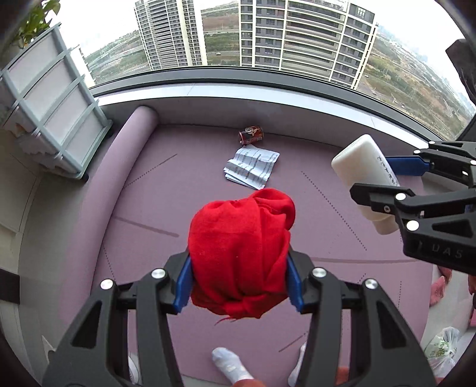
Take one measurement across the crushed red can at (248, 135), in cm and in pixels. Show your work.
True size ≈ 9.7 cm
Edges: (239, 137), (263, 132)
Size in pixels = sqrt((263 - 239)^2 + (137 - 132)^2) = 25 px
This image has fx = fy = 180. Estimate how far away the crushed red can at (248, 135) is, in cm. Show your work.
Distance = focal length * true size / size in pixels = 180 * 9.7 / 25 = 69.8 cm
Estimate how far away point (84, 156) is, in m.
0.665
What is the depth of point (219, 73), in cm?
66.7
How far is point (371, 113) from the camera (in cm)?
60.5
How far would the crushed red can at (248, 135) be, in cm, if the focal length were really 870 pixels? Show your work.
Distance = focal length * true size / size in pixels = 870 * 9.7 / 25 = 337.6 cm
